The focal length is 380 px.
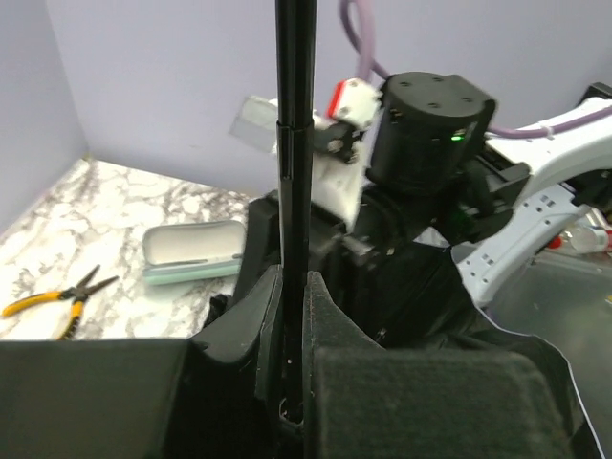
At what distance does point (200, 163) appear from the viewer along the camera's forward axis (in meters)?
0.849

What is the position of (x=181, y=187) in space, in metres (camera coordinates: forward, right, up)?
(0.829, -0.282, 0.102)

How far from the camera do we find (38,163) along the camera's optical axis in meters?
0.724

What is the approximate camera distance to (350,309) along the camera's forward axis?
22.9 centimetres

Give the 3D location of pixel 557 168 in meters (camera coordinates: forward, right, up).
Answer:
(0.333, 0.224, 0.059)

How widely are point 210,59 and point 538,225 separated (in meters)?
0.609

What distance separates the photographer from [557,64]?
614mm

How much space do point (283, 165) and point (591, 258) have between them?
3.471 feet

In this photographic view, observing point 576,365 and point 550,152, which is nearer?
point 550,152

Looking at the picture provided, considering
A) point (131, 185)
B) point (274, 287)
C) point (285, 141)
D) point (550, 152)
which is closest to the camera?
point (285, 141)

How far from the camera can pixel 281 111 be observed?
0.089m

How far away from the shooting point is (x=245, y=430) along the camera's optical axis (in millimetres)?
58

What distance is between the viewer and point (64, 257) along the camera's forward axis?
0.652 metres

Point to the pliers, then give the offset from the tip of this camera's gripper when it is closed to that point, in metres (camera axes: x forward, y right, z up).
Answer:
[77, 293], offset (0.452, -0.367, -0.077)

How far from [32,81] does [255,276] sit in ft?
2.334

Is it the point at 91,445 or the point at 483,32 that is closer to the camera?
the point at 91,445

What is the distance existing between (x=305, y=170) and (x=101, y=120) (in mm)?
875

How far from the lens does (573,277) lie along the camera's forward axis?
0.837 m
